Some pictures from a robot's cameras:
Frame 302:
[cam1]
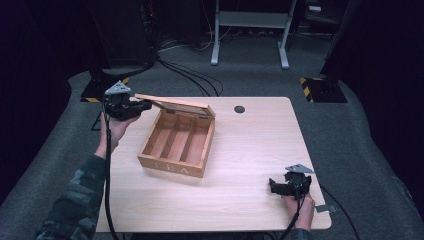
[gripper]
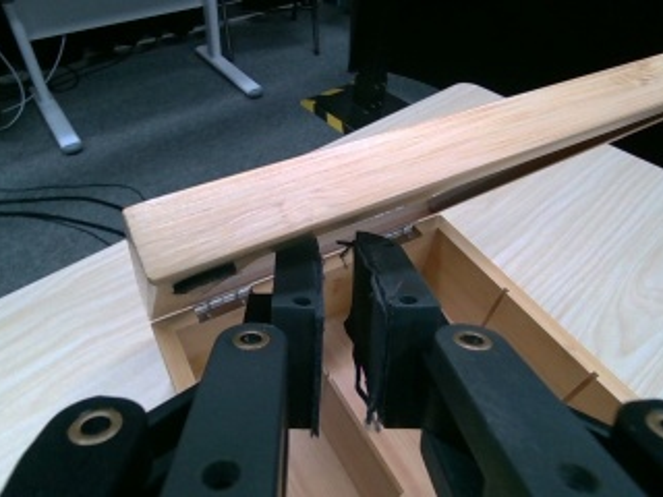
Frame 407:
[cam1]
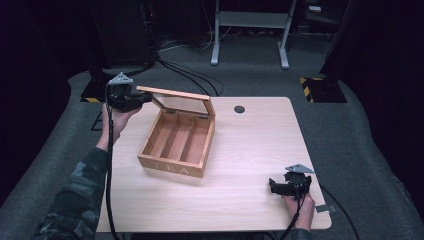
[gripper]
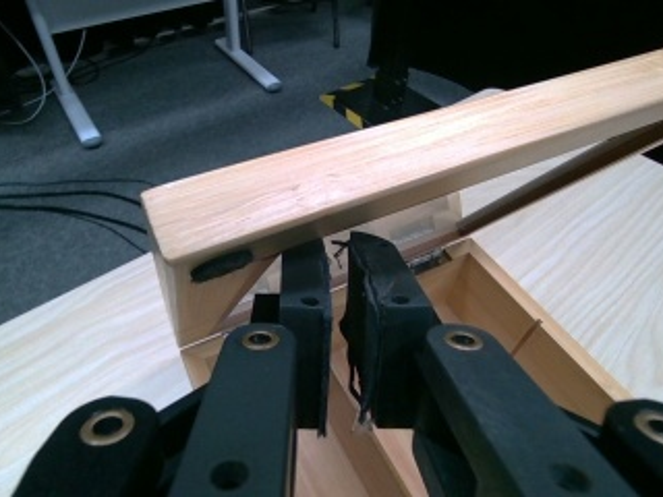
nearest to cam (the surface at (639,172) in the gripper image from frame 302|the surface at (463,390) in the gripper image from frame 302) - The surface at (463,390) in the gripper image from frame 302
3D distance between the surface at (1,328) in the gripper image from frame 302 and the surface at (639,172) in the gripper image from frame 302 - 68.3cm
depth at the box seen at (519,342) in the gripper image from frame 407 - 32.6cm
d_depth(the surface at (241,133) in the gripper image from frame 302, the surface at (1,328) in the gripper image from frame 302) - 135.3cm
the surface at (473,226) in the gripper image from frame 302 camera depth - 46.7cm
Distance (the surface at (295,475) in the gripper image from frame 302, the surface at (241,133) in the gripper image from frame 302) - 155.5cm
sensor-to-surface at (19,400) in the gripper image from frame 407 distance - 30.9cm
